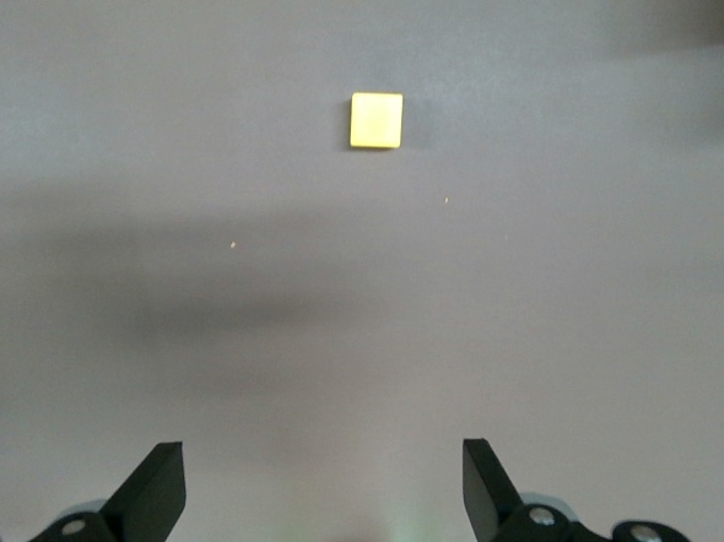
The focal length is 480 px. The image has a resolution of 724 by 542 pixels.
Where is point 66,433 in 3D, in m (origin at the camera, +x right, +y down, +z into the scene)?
(-0.383, 0.211, 0.602)

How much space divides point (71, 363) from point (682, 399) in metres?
0.77

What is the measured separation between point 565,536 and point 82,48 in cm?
58.4

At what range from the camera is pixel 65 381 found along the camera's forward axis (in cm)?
58.3

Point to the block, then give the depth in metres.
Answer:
[378,120], 0.482 metres

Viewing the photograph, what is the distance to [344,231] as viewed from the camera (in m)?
0.54

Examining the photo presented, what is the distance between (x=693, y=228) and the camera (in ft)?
1.78

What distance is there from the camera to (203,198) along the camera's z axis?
52.7 cm

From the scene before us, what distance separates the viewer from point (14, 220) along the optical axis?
0.53m

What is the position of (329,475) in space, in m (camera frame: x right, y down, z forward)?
(-0.043, 0.270, 0.623)

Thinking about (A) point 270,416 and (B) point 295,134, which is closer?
(B) point 295,134

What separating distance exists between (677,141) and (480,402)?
37.2 cm

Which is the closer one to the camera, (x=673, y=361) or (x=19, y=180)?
(x=19, y=180)

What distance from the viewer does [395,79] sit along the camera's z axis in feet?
1.64

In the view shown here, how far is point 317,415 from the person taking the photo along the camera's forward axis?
1.966 feet

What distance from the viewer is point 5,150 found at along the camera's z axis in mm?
510

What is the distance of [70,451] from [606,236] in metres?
0.72
